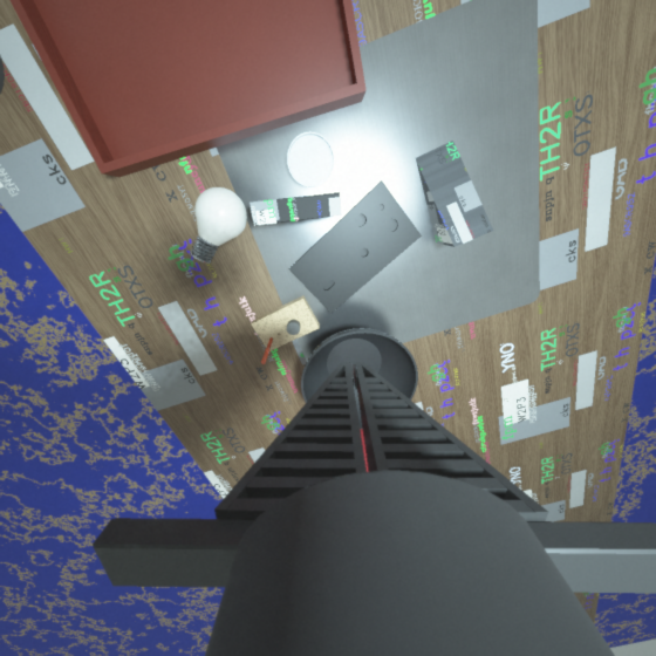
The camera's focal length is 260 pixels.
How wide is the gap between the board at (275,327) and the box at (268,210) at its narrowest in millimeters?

98 mm

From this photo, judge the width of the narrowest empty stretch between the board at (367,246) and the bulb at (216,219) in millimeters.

72 mm

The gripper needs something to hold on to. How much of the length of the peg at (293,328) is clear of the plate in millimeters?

12 mm

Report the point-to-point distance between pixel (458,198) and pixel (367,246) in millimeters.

116 mm

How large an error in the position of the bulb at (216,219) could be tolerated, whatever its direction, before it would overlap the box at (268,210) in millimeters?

11 mm

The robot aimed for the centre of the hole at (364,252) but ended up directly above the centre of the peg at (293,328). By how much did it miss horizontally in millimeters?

138 mm

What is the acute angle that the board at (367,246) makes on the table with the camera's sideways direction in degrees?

42°

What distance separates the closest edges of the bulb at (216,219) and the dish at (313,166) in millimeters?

65 mm

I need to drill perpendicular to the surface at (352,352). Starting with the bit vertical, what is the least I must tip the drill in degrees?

0°

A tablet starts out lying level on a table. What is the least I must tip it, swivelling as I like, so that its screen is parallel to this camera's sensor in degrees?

23°

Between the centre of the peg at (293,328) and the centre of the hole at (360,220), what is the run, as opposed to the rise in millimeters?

164 mm

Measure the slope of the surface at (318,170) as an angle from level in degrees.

0°

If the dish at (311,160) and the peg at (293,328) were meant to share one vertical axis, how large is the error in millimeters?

203 mm

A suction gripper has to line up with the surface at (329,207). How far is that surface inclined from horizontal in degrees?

0°

